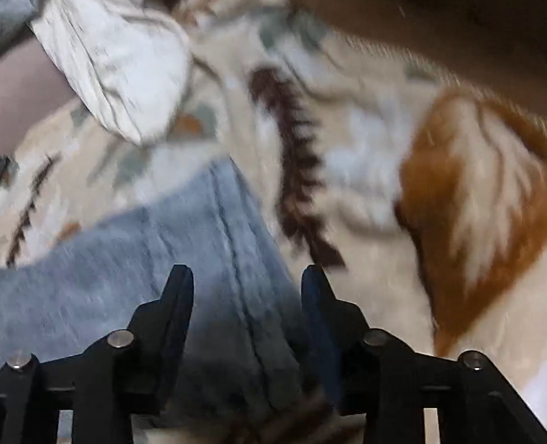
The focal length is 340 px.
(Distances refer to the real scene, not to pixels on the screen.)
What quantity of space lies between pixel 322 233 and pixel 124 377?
14.9cm

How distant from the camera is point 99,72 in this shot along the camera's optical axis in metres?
0.359

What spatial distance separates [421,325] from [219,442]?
118 millimetres

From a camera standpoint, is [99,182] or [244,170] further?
[99,182]

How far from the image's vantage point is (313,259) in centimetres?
19.7

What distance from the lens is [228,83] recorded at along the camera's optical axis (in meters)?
0.289

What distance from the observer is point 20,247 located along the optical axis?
325 millimetres

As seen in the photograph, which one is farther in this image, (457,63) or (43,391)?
(457,63)

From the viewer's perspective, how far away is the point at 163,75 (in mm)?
328

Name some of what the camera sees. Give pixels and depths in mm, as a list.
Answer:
- pants (157, 267): 195 mm

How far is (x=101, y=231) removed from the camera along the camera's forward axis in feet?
0.723

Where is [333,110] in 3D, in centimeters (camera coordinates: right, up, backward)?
(4.6, 8.2, -24.4)

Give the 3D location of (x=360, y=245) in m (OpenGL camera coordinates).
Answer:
(0.048, -0.014, -0.186)

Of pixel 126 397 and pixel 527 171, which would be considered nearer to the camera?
pixel 126 397

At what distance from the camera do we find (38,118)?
473mm

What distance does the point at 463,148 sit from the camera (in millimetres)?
142

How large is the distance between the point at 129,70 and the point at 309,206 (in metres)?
0.281

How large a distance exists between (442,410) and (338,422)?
0.090 meters
